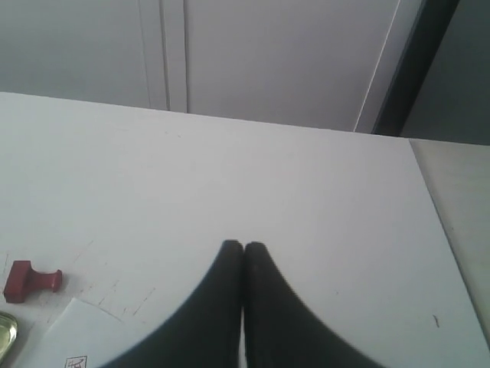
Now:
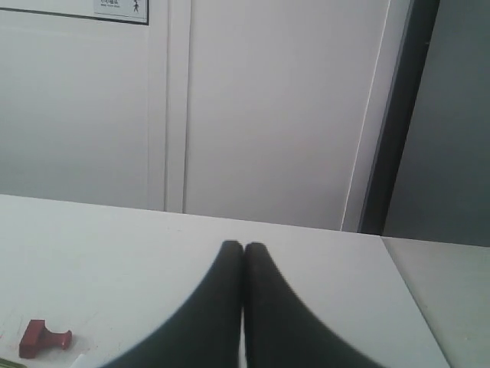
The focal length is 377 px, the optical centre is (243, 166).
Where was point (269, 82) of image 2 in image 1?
out of view
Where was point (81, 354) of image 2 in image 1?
[73, 298]
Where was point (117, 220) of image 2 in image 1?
[104, 123]
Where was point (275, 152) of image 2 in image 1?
[288, 29]
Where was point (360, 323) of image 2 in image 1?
[378, 254]
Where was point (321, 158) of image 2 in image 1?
[346, 36]
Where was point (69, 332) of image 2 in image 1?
[58, 271]
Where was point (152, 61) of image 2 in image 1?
out of view
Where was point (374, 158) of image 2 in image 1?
[411, 36]
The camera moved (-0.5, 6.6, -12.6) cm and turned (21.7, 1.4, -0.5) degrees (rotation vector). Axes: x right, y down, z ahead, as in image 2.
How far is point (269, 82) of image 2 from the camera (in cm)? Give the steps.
Same point in image 1: out of view, so can't triangulate
Depth by eye: about 92.5 cm
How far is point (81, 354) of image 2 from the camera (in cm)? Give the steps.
Same point in image 1: (73, 298)
Lens distortion: small
Without the rotation = (73, 298) rotated by (-21.7, -1.4, 0.5) degrees = (15, 495)
Disparity in y = 495 - 354 = 141 px
Pixels from centre = 495 - 166 = 329 px
Depth = (focal length * move down - pixels from centre * move ahead) / disparity = (377 * 6.6 - 329 * (-12.6)) / 141 = (2488.2 - (-4145.4)) / 141 = 6633.6 / 141 = 47.0 cm
